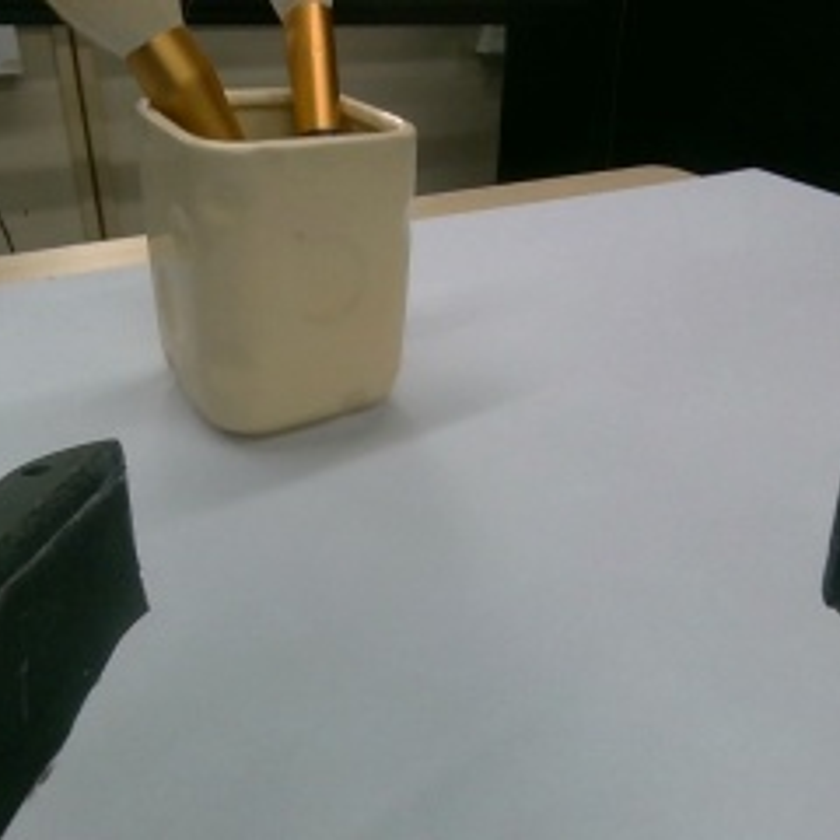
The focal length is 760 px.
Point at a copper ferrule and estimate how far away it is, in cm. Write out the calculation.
Pixel: (173, 68)
Opposite edges: (161, 111), (216, 75)
Size in pixels = sqrt((216 - 161)**2 + (111 - 75)**2) = 66 px
True size ~ 2.3 cm
Distance = focal length * true size / size in pixels = 760 * 2.3 / 66 = 26.5 cm
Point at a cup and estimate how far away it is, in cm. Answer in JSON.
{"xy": [274, 208], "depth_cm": 23.6}
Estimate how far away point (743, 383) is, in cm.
34.8
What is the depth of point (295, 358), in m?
0.269
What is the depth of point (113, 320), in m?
0.360
